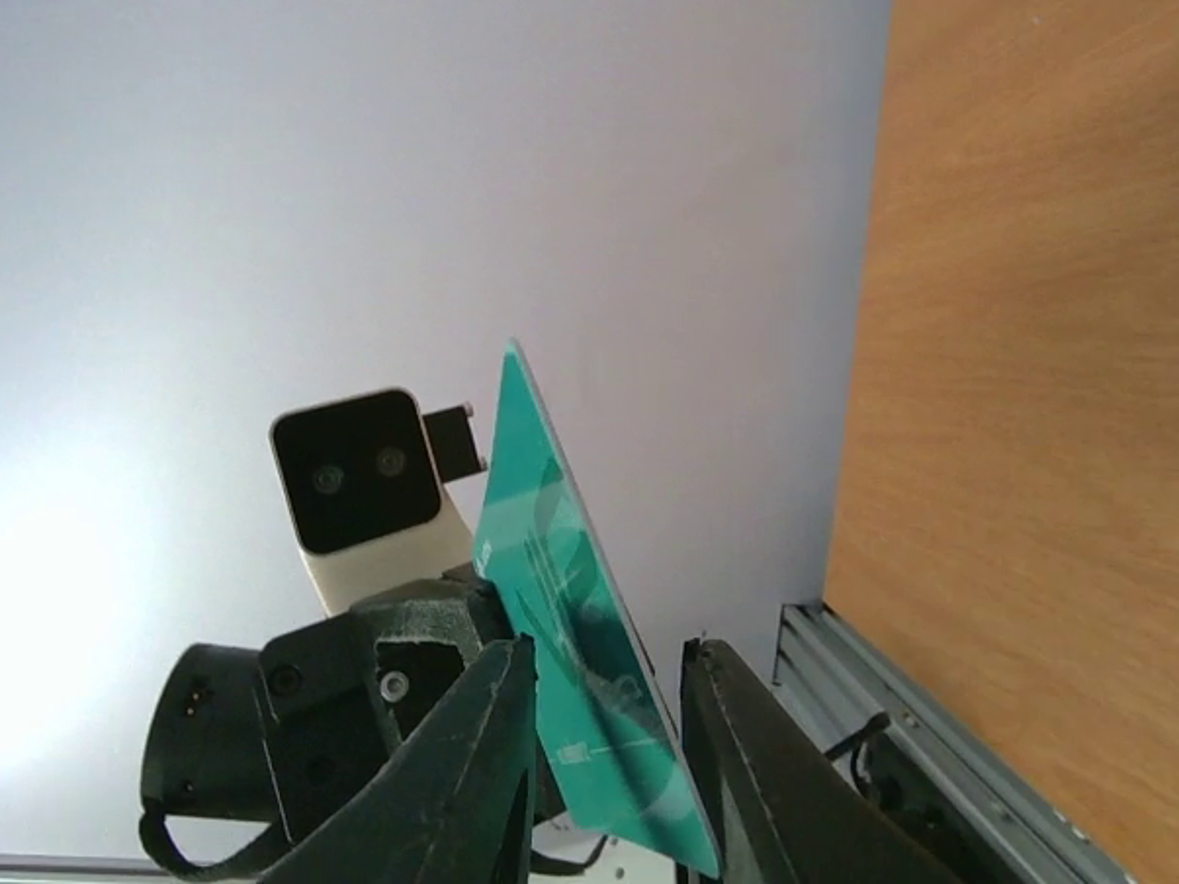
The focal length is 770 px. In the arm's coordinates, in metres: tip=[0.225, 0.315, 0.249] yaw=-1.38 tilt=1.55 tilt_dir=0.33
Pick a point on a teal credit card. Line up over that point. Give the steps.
Teal credit card: pixel (605, 726)
Spot straight below the gripper: (618, 682)
Error right in the image ≈ -0.015 m
Error up in the image ≈ 0.004 m
Image right, in the arm's axes = (cos(yaw), sin(yaw)) = (cos(-1.38), sin(-1.38)) = (0.190, -0.982)
Image up, in the arm's axes = (-sin(yaw), cos(yaw)) = (0.982, 0.190)
Move = error right × image right + error up × image up = -0.015 × (0.190, -0.982) + 0.004 × (0.982, 0.190) = (0.001, 0.015) m
Goal = tip + move = (0.225, 0.315) + (0.001, 0.015) = (0.226, 0.330) m
Length of the move = √(0.001² + 0.015²) = 0.015 m
Lined up already (within 0.02 m)? 0.015 < 0.02, so yes
